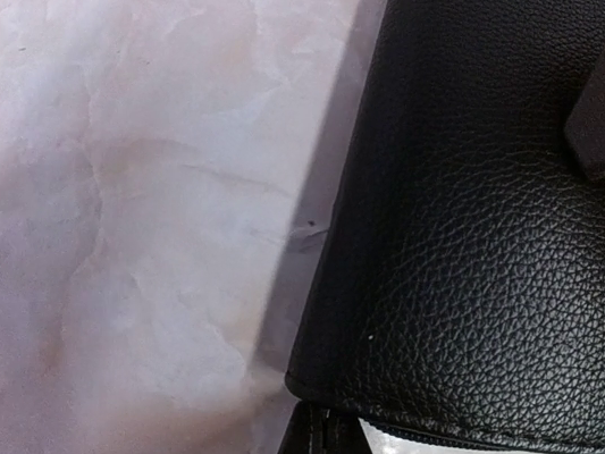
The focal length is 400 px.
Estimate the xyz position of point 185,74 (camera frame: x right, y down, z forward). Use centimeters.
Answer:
(-3.5, -4.6, 11.1)

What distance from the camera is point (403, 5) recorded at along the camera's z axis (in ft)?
0.335

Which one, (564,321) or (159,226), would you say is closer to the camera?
(564,321)

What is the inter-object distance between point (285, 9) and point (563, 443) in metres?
0.150

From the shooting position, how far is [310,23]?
119mm

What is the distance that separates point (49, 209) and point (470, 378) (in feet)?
0.387

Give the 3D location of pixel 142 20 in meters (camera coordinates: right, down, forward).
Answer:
(-0.053, -0.067, 0.113)

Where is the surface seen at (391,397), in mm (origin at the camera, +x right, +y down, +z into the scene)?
(19, 36, 79)

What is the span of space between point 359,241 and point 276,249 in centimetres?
2.6

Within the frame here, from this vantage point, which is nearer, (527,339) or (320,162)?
(527,339)

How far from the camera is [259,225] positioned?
106 mm

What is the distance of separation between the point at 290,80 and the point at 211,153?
3.2cm

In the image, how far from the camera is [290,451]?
70 millimetres

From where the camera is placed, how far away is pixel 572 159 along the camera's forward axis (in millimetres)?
86

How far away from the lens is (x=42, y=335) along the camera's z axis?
0.308ft

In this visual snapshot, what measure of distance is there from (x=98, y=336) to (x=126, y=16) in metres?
0.101

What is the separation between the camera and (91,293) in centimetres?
9.8

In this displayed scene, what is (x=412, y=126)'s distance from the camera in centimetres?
9.1

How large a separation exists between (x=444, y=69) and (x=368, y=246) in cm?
5.1

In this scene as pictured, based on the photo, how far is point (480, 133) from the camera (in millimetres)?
89
